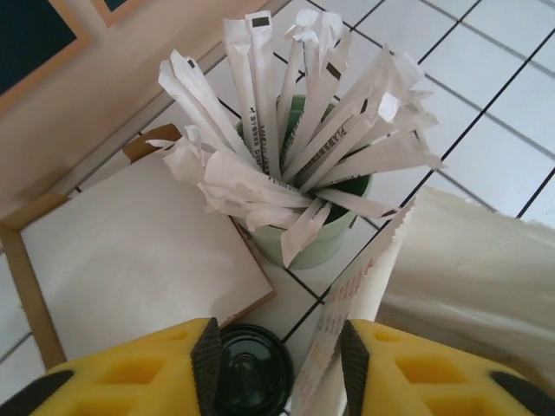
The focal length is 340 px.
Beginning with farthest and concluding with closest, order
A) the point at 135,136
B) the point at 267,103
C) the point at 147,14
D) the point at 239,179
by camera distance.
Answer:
the point at 135,136 → the point at 147,14 → the point at 267,103 → the point at 239,179

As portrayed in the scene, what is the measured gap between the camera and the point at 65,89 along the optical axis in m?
0.363

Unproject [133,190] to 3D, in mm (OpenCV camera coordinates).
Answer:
(-153, -21, 369)

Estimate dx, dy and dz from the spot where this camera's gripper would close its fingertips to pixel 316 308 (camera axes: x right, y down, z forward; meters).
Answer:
(0.040, 0.066, 0.257)

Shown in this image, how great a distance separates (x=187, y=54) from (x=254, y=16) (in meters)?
0.294

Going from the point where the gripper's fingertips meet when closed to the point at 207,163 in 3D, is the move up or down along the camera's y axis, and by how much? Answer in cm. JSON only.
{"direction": "up", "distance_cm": 5.6}

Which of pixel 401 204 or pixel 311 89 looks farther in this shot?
pixel 401 204

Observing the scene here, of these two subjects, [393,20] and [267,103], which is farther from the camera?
[393,20]

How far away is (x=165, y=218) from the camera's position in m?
0.359

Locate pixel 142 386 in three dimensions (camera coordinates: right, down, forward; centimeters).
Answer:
(-2.4, 3.2, 6.1)

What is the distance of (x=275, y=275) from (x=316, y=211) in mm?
161

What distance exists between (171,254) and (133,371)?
285 mm

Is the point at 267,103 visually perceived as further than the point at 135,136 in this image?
No

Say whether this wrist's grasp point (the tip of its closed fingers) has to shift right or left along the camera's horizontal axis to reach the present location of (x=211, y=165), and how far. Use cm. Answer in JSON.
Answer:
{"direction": "left", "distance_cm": 3.1}

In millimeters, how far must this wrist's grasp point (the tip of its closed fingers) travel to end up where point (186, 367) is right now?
33

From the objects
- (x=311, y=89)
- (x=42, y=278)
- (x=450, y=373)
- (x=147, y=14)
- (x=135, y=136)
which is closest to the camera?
(x=450, y=373)

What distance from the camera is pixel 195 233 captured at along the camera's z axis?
1.159 feet

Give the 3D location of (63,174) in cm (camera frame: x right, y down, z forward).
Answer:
(-26.9, -4.5, 43.1)

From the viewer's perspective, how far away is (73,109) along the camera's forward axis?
38.4 centimetres

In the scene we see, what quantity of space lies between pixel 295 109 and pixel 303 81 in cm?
20.3

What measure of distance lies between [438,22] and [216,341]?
51.9 cm

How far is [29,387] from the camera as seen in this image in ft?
0.198

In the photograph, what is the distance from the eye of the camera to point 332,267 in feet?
1.190

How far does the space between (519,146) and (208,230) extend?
0.366m

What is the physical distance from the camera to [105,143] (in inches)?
17.22

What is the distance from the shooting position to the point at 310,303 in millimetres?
353

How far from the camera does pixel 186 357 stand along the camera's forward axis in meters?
0.070
